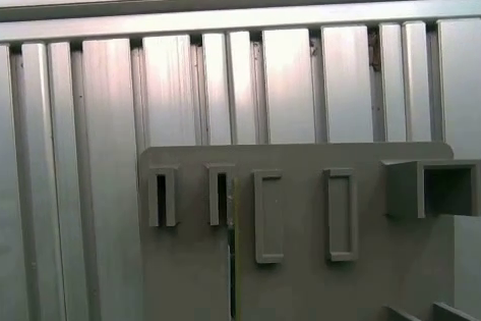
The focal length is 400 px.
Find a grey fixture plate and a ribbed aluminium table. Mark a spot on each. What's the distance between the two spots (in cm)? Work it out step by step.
Grey fixture plate: at (293, 295), depth ≈ 26.3 cm
Ribbed aluminium table: at (7, 214), depth ≈ 26.6 cm
Offset across the image ≈ 19.6 cm
Depth offset = 26.6 − 26.3 = 0.3 cm
Total distance = √(offset across the image² + depth offset²) = √(19.6² + 0.3²) = 19.6 cm
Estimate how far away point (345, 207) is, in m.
0.253
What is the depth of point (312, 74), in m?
0.272
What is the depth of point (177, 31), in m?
0.265
